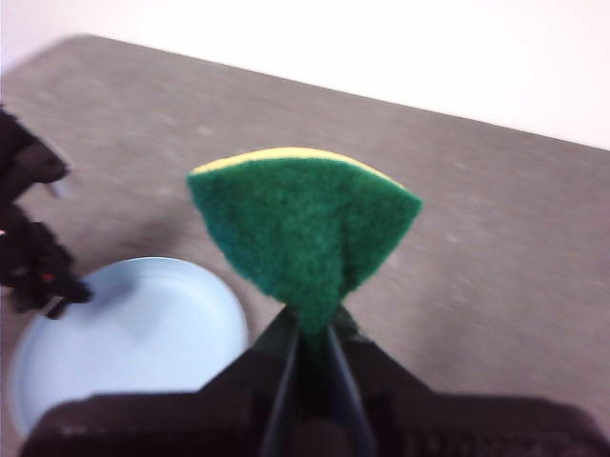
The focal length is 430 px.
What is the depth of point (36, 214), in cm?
55.2
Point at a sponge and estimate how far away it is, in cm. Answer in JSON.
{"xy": [303, 219], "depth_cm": 11.2}
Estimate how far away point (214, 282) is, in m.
0.461
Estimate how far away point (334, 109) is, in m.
0.739
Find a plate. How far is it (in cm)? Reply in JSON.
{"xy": [162, 326], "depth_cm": 44.6}
